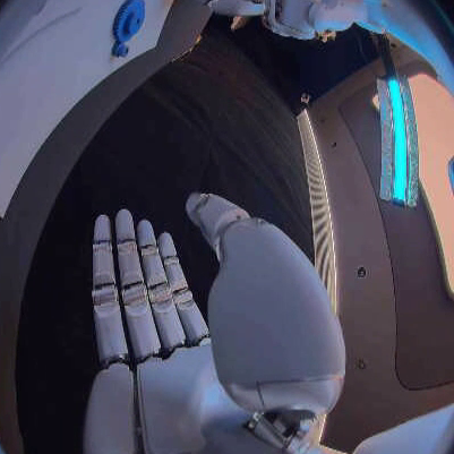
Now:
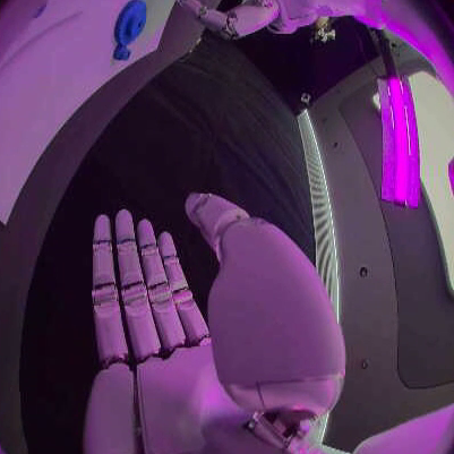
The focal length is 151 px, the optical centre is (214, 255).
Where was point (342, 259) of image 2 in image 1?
[340, 260]
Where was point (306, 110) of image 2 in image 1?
[305, 110]
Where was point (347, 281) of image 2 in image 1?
[345, 282]
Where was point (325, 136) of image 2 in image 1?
[324, 137]
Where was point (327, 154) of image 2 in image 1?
[326, 155]
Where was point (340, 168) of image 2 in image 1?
[339, 169]
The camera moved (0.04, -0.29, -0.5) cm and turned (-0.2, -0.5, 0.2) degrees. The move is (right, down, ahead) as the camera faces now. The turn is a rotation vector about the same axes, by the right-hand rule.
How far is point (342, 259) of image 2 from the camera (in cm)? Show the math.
Same point in image 1: (340, 260)
Lens distortion: too large to triangulate
Estimated depth ≈ 125.4 cm
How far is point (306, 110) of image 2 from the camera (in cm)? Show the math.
Same point in image 1: (305, 110)
Lens distortion: too large to triangulate
Estimated depth ≈ 186.3 cm
